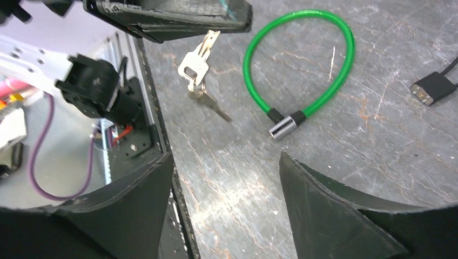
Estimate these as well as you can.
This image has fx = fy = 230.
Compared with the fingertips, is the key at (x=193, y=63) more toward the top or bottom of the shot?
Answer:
Top.
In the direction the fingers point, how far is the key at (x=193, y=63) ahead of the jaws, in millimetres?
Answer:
37 millimeters.
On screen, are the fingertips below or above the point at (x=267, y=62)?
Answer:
Below.
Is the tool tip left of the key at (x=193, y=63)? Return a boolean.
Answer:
False
